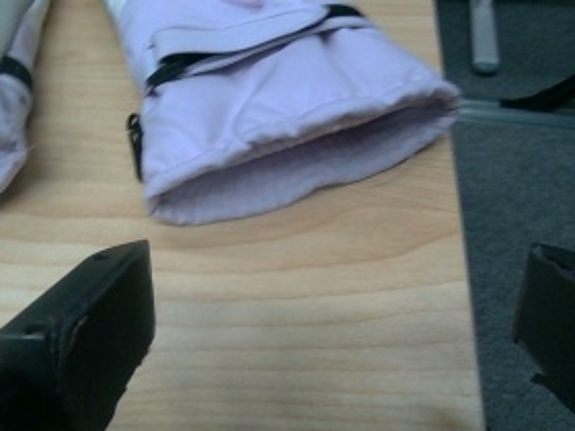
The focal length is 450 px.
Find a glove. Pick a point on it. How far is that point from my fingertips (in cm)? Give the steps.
Where the fingertips would meet: at (324, 271), depth ≈ 11.2 cm
Glove: at (294, 105), depth ≈ 14.6 cm
Ahead = object depth - fingertip depth = 14.6 - 11.2 = 3.4 cm
Right of the fingertips ≈ -0.7 cm
Down from the fingertips ≈ -5.2 cm
Total distance = √(ahead² + right² + down²) = √(3.4² + (-0.7)² + (-5.2)²) = 6.3 cm
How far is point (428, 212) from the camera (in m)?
0.159
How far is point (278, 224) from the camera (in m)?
0.158
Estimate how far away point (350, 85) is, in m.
0.151
